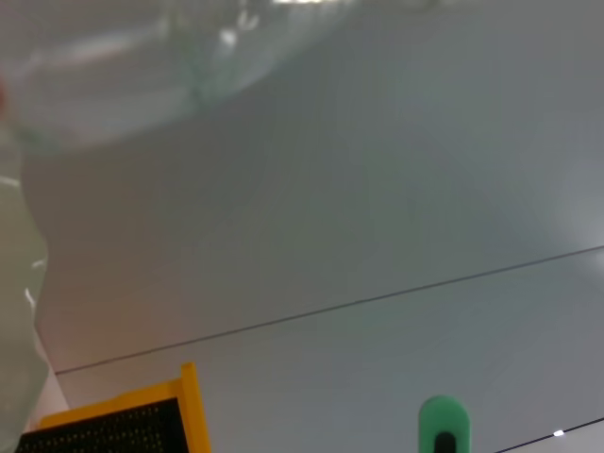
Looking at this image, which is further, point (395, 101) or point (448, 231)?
point (448, 231)

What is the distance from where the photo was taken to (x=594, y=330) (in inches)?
30.22

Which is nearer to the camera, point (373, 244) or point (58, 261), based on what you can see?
point (58, 261)

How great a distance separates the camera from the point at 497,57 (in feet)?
1.572

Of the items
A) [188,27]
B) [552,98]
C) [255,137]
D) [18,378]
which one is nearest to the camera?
[18,378]

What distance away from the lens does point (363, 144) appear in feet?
1.589

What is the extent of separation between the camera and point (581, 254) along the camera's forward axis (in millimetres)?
663

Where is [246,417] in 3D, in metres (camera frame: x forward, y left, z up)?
(0.658, 0.055, -0.215)

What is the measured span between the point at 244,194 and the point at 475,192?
0.230 m

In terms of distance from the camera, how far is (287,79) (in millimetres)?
429

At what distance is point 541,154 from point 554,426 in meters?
0.540

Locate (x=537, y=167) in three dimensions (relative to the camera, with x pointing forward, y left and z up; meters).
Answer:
(0.564, -0.235, 0.060)

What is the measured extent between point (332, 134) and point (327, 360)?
283mm

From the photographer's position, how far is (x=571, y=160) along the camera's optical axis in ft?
1.881

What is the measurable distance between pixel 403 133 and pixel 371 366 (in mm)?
302

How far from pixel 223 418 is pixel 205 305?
0.178m

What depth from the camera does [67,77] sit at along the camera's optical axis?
0.382 meters

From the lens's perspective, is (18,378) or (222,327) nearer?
(18,378)

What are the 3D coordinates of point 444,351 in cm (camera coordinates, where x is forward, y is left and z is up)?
(69.6, -17.9, -14.8)

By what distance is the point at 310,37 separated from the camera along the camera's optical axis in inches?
16.42

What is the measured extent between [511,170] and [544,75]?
0.093 metres

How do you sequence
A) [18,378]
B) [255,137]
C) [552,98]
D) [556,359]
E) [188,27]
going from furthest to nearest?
[556,359] > [552,98] > [255,137] > [188,27] > [18,378]

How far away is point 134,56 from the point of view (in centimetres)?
38.7
